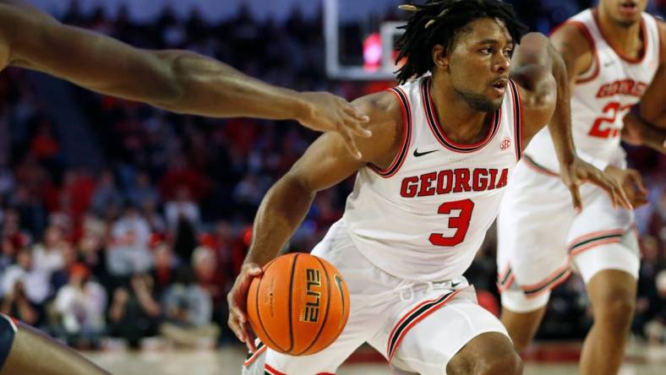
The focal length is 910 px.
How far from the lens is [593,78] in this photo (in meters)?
5.77

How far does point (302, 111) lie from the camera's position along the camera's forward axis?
294 cm

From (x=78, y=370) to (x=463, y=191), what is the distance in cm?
210

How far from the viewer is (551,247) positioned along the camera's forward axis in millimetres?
5906

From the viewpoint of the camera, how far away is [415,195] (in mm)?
4371

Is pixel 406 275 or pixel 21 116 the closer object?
pixel 406 275

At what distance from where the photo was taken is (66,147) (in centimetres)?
1570

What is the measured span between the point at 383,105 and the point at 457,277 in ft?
3.24

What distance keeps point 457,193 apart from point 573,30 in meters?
1.95

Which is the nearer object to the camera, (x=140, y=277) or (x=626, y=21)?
(x=626, y=21)

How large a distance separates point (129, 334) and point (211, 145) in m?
4.50

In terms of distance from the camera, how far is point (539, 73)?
477cm

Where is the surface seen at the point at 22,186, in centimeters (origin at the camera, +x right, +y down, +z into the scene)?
(-460, -2, 1349)

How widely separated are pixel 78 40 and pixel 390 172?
189 cm

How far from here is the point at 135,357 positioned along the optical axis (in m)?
10.4

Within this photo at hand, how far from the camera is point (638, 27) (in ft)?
19.2

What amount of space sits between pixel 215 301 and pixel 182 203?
2204 mm

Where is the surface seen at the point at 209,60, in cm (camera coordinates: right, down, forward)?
(-40, -41, 292)

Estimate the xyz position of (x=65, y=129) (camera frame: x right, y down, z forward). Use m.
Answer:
(-4.71, -1.02, 16.03)

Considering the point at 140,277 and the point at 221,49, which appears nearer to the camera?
the point at 140,277

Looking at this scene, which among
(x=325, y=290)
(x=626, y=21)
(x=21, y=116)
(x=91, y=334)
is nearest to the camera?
(x=325, y=290)

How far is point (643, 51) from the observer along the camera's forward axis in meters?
5.86

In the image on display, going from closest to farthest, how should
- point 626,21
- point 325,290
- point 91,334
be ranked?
point 325,290 < point 626,21 < point 91,334
